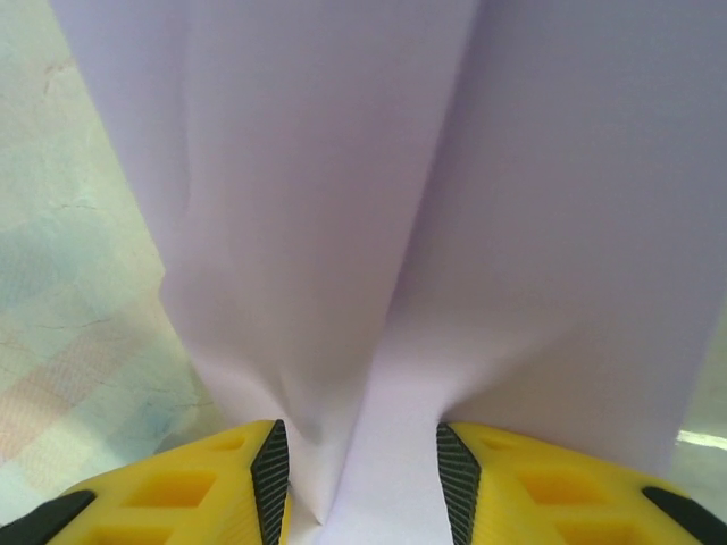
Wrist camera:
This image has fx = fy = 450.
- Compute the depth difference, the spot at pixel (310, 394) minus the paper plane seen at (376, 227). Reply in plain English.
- How much farther the spot at pixel (310, 394) is than the paper plane seen at (376, 227) from the camera: 1.2 inches.
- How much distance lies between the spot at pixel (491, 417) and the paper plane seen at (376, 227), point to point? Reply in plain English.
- The distance from the spot at pixel (491, 417) to the paper plane seen at (376, 227) is 1.7 inches.
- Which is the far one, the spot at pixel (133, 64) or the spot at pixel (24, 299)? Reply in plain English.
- In terms of distance to the camera, between the spot at pixel (133, 64) and the spot at pixel (24, 299) the larger belongs to the spot at pixel (24, 299).
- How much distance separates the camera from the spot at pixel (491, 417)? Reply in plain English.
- Along the camera's viewing axis, the spot at pixel (491, 417) is 3.3 inches out.
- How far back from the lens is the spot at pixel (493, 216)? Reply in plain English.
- The estimated depth of the spot at pixel (493, 216) from the camera is 2.5 inches.
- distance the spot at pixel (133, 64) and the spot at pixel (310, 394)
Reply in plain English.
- From the spot at pixel (133, 64) to the spot at pixel (310, 394) it is 2.9 inches.
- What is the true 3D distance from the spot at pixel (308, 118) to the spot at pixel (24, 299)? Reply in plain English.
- The spot at pixel (24, 299) lies at a distance from the spot at pixel (308, 118) of about 4.9 inches.
